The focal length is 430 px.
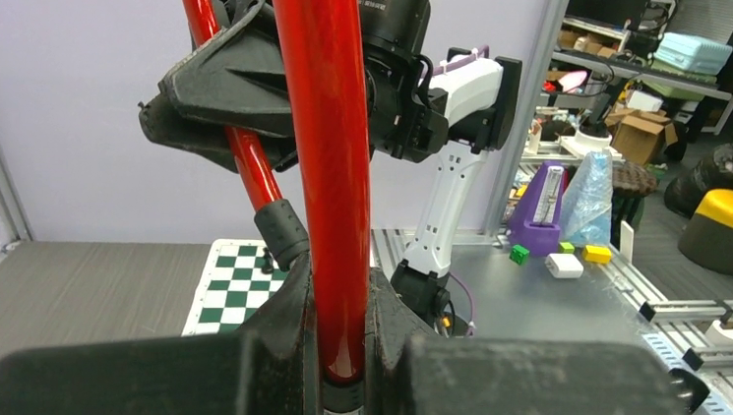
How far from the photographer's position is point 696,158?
143.18 inches

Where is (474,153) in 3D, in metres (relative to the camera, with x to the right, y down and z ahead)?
(0.147, -0.073, 0.585)

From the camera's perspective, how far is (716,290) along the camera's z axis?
2.226 meters

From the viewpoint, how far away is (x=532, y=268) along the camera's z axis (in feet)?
3.012

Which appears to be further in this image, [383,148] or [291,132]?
[383,148]

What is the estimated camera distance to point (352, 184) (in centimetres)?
7.3

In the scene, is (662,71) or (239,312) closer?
(239,312)

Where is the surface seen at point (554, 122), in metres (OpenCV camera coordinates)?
(0.611, -0.277, 1.402)

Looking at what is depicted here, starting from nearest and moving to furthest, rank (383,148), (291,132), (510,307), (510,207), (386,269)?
(291,132), (383,148), (510,307), (386,269), (510,207)

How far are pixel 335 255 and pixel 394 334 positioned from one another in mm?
19

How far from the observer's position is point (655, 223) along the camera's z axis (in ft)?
9.176

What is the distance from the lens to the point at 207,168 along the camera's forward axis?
0.856 meters

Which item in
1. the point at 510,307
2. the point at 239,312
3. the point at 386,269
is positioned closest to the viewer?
the point at 239,312

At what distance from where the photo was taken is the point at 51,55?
0.718 meters

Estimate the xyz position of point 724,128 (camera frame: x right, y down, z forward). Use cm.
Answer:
(326.3, -72.1, 393.4)

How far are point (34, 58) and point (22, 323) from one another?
0.447 m

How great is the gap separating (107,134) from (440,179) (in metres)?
0.633

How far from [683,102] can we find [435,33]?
14.110ft

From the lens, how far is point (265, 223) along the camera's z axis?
18.4 centimetres

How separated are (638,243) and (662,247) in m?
0.146

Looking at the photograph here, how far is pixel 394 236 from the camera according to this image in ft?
3.200

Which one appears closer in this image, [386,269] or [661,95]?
[386,269]

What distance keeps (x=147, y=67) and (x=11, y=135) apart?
29.1 centimetres
